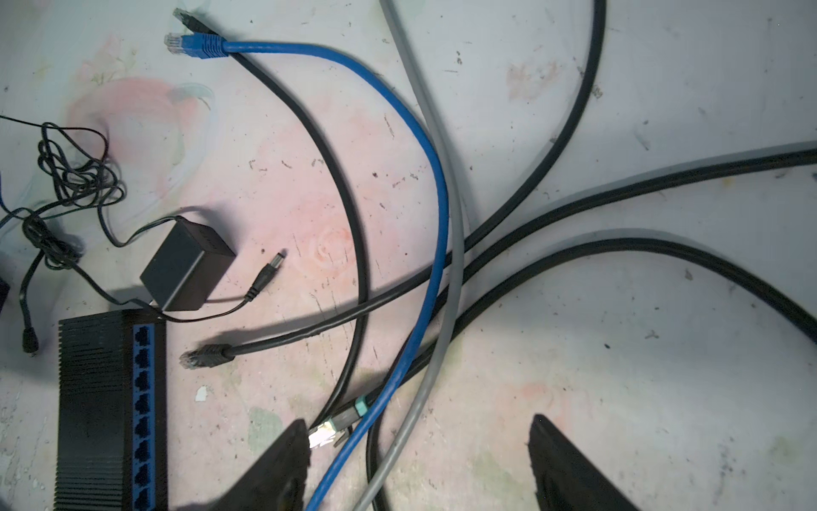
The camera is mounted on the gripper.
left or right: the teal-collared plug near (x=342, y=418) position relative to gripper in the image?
Left
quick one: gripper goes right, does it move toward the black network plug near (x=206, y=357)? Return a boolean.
False
